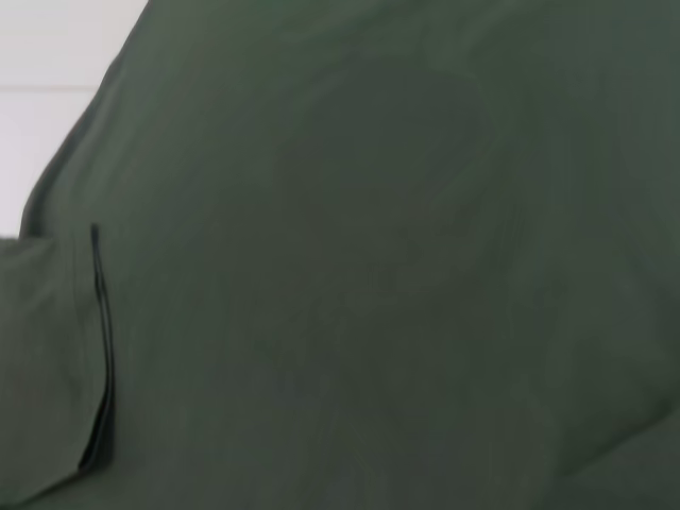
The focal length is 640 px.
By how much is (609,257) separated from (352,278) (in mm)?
127

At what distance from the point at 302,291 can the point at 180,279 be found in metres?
0.087

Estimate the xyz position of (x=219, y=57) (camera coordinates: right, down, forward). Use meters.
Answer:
(-0.095, -0.149, 0.485)

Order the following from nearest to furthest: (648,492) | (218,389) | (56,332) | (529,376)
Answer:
(648,492)
(529,376)
(218,389)
(56,332)

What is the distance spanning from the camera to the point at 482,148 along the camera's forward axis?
35.2 cm

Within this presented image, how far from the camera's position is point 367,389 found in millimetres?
309

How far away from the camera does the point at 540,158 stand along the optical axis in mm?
335

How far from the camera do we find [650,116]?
32.2 centimetres

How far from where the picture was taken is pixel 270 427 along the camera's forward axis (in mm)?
318

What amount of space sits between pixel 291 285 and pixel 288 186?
71 mm

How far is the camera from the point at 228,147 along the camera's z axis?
0.434 metres

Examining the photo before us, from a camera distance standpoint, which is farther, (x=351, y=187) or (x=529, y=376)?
(x=351, y=187)

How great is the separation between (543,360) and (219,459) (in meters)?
0.163

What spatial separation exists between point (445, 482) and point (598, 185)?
0.159 metres

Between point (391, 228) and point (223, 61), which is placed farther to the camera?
point (223, 61)

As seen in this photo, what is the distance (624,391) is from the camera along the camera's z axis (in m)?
0.265

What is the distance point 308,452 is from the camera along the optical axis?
0.304 meters

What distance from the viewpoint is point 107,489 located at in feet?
1.109

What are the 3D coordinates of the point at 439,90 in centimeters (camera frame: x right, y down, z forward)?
(5.5, -9.9, 38.4)

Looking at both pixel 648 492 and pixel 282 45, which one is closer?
pixel 648 492

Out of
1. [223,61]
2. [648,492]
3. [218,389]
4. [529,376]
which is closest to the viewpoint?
[648,492]

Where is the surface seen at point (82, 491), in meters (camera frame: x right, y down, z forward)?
(-0.139, 0.124, 0.343)

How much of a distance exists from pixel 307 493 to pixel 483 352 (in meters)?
0.103
